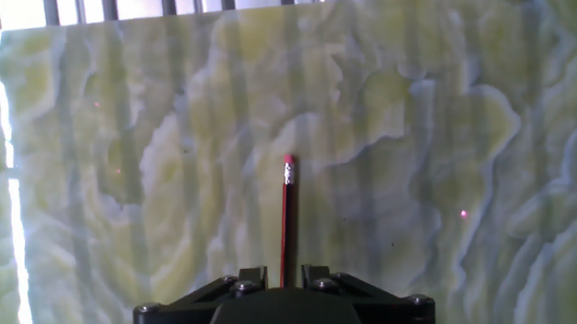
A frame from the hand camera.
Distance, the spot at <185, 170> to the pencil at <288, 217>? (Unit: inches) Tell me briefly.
The distance of the spot at <185, 170> from the pencil at <288, 217> is about 3.1 in.
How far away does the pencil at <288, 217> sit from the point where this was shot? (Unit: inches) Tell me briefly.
The pencil at <288, 217> is at a depth of 11.2 in.
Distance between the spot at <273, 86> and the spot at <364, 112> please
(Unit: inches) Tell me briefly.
Between the spot at <273, 86> and the spot at <364, 112>, the distance is 2.5 in.
